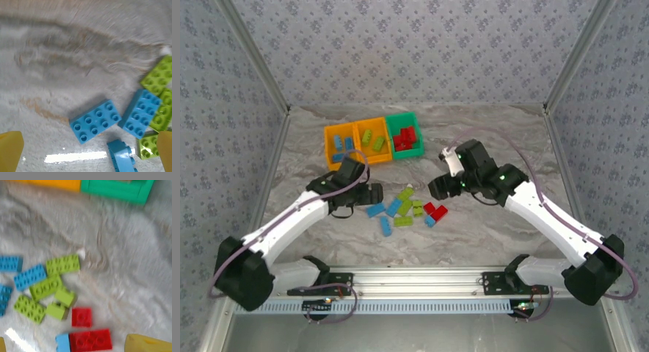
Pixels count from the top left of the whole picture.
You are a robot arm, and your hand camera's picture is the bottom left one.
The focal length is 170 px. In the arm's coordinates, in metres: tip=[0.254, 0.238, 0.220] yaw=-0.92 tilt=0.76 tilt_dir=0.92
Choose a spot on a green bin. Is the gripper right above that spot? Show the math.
Green bin: pixel (118, 188)
Going straight down, the gripper lands at: (94, 333)
Error right in the image ~ 0.061 m
Error up in the image ~ 0.240 m
Image right, in the arm's axes = (cos(yaw), sin(yaw)) = (cos(-0.92), sin(-0.92)) = (0.606, -0.796)
Image up, in the arm's axes = (-sin(yaw), cos(yaw)) = (0.796, 0.606)
Move = error right * image right + error up * image up = 0.061 * (0.606, -0.796) + 0.240 * (0.796, 0.606) = (0.228, 0.097) m
New position = tip + move = (0.254, 0.238) + (0.228, 0.097) = (0.482, 0.335) m
Length of the move = sqrt(0.228**2 + 0.097**2) = 0.248 m
Lined up (within 0.02 m)? 0.248 >= 0.02, so no
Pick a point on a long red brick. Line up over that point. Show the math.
Long red brick: pixel (90, 340)
Going straight down, the gripper lands at: (94, 333)
Error right in the image ~ -0.007 m
Error up in the image ~ -0.011 m
Image right, in the arm's axes = (cos(yaw), sin(yaw)) = (cos(-0.92), sin(-0.92)) = (0.606, -0.796)
Image up, in the arm's axes = (-sin(yaw), cos(yaw)) = (0.796, 0.606)
Move = error right * image right + error up * image up = -0.007 * (0.606, -0.796) + (-0.011) * (0.796, 0.606) = (-0.013, -0.001) m
New position = tip + move = (0.254, 0.238) + (-0.013, -0.001) = (0.241, 0.237) m
Length of the move = sqrt((-0.013)**2 + (-0.001)**2) = 0.013 m
Lined up to begin with (within 0.02 m)? 0.013 < 0.02, so yes
